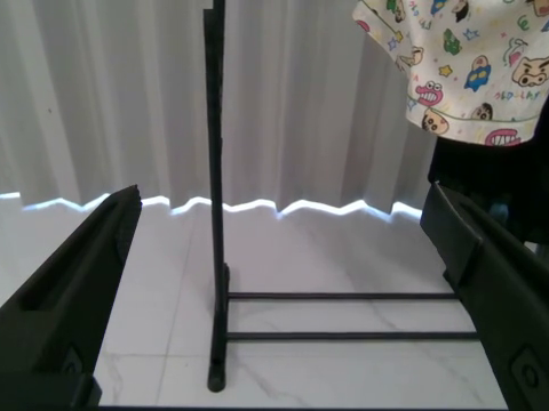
<question>What depth would a depth sensor at the camera report for the spot at pixel (428,23)? No need to be exact. Answer in a sentence.</question>
<answer>Relative to the camera, the spot at pixel (428,23) sits at a depth of 70 cm.</answer>
<question>How far does the spot at pixel (447,341) lie from the point of view of this shot? No need to be exact. Answer in a sentence.</question>
<answer>The scene depth at the spot at pixel (447,341) is 99 cm.</answer>
<question>So how far away from us is the spot at pixel (244,288) in this picture? No need to be exact. Answer in a sentence.</question>
<answer>The scene depth at the spot at pixel (244,288) is 111 cm.</answer>
<question>In this picture, how far from the camera is the spot at pixel (191,31)? No need to be exact. Answer in a sentence.</question>
<answer>The estimated depth of the spot at pixel (191,31) from the camera is 118 cm.</answer>
<question>From the camera, how far is the spot at pixel (63,178)? No need to be exact. Answer in a sentence.</question>
<answer>From the viewpoint of this photo, the spot at pixel (63,178) is 139 cm away.</answer>
<question>How far away does the spot at pixel (311,320) sit from the point where this was shot? No need to be exact. Answer in a sentence.</question>
<answer>The estimated depth of the spot at pixel (311,320) from the camera is 102 cm.</answer>
